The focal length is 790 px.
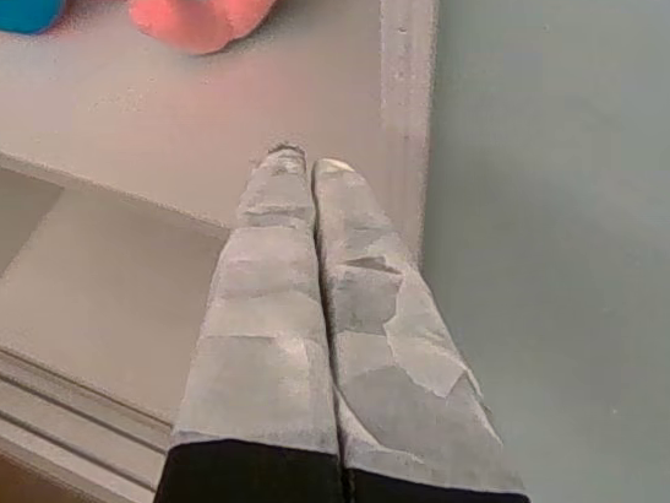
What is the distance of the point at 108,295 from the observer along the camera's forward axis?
101.0 cm

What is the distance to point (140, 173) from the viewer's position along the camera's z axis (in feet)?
1.650

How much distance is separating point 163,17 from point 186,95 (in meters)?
0.065

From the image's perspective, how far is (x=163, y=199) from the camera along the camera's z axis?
491 mm

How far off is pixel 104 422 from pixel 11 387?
0.137 metres

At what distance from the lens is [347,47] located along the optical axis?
1.843 feet

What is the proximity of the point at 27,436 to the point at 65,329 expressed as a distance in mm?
142

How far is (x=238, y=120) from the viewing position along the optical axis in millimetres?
527

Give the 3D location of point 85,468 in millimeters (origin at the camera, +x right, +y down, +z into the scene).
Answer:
(-292, 252, 893)

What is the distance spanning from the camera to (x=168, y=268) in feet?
3.387

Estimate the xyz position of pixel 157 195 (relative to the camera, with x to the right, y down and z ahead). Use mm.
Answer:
(-114, -36, 492)

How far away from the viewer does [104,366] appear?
3.128 ft

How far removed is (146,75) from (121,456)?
0.515m

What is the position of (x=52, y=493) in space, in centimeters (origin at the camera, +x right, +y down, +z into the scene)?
(-35.2, 30.0, 94.6)

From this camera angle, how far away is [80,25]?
588 millimetres

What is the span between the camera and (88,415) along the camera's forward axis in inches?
36.45
